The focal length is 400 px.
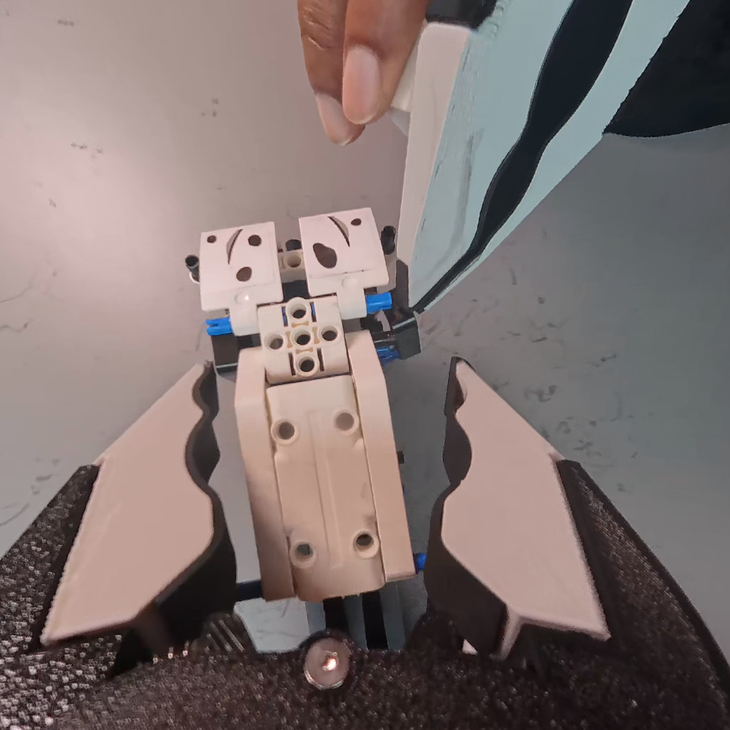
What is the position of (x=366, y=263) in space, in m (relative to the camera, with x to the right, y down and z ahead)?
(0.000, -0.030, 0.125)

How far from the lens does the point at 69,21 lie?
0.758 ft

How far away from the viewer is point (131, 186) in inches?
8.37

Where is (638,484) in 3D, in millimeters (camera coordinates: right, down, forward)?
(127, 57, 192)

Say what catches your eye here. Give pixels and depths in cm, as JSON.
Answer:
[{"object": "grey table", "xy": [43, 184], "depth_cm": 21.0}, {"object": "white lego model", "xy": [319, 486], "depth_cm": 10.2}]

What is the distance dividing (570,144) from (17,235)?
247 mm

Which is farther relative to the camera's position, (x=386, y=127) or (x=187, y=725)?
(x=386, y=127)

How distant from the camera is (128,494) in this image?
76 millimetres

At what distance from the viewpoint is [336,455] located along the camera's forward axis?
0.104 metres

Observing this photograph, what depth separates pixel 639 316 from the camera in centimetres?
21.0

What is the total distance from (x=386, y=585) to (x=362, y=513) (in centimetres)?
8.5

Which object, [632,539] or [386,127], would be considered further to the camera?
[386,127]

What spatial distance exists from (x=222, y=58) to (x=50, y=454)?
0.224 metres

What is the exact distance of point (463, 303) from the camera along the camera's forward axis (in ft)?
0.681

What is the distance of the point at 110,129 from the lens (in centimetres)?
21.9

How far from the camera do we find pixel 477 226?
0.109 metres

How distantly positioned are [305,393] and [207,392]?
3.2 cm
